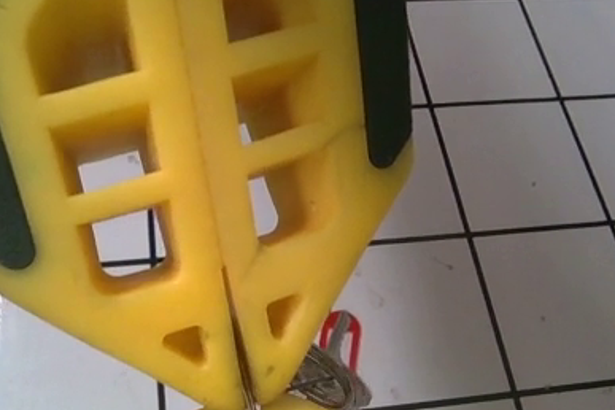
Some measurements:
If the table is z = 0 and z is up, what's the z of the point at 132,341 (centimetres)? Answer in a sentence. Its height is 28.4 cm.
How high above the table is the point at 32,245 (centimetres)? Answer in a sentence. It's 29.4 cm up.
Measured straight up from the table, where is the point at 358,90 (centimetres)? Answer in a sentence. Its height is 30.0 cm.
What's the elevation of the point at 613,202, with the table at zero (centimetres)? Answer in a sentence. Its height is 0.0 cm.
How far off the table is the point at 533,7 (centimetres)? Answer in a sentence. It's 0.0 cm up.
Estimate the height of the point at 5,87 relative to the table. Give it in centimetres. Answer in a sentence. It's 30.6 cm up.
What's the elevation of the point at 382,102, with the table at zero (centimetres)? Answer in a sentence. It's 29.9 cm up.
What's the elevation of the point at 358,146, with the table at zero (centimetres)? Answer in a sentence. Its height is 29.5 cm.
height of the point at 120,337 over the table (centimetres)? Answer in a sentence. It's 28.4 cm up.
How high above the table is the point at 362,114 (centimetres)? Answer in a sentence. Its height is 29.8 cm.
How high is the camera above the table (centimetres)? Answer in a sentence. The camera is at 35.7 cm.
